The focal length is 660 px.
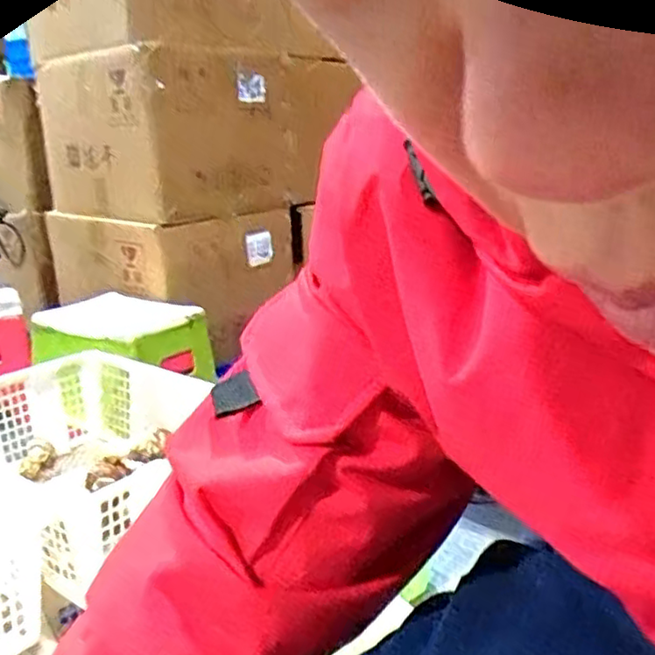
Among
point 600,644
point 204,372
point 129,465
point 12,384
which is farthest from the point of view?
point 204,372

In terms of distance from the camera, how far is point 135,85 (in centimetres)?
142.3

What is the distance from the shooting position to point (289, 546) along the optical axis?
0.265 meters

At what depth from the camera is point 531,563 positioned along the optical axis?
0.356 metres

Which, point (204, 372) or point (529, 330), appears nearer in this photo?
point (529, 330)

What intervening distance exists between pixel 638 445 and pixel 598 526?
34 mm

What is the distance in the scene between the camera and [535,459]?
0.660 ft

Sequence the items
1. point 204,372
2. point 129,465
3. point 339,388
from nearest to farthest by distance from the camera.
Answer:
point 339,388, point 129,465, point 204,372

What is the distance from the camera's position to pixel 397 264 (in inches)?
8.77

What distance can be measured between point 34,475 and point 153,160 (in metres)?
0.700

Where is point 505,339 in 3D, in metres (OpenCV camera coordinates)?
(0.054, 0.004, 0.199)

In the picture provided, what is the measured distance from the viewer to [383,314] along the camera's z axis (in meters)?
0.236

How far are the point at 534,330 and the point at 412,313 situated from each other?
4.1 centimetres

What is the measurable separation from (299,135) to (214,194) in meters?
0.336

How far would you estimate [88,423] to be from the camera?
118.1 cm

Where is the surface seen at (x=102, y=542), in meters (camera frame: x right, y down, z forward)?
(-0.252, 0.241, 0.741)

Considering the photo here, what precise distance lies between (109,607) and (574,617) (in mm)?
223

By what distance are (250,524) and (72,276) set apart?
5.495ft

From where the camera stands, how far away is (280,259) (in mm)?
1694

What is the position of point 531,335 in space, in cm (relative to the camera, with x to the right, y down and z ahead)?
(6.1, 0.2, 19.6)

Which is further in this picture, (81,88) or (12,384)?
(81,88)

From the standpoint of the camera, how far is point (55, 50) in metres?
1.429

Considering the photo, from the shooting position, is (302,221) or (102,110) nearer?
(102,110)
